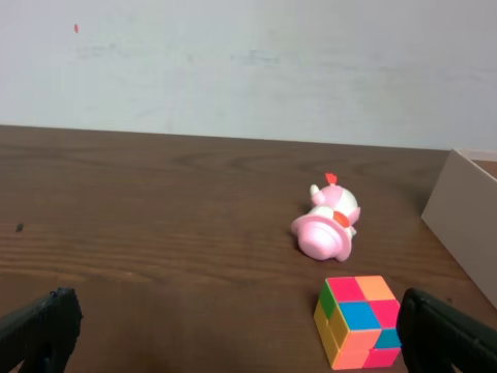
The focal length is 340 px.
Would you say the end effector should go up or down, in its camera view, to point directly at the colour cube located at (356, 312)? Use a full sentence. In this camera frame, the fingers aim at the colour cube located at (356, 312) once they move down.
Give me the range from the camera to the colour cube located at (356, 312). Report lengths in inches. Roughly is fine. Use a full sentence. As far as I can tell, the colour cube located at (356, 312) is 10 in from the camera.
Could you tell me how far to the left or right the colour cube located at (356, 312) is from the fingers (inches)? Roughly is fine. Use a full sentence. To be in line with the colour cube located at (356, 312), the fingertips should slide 4 in right.
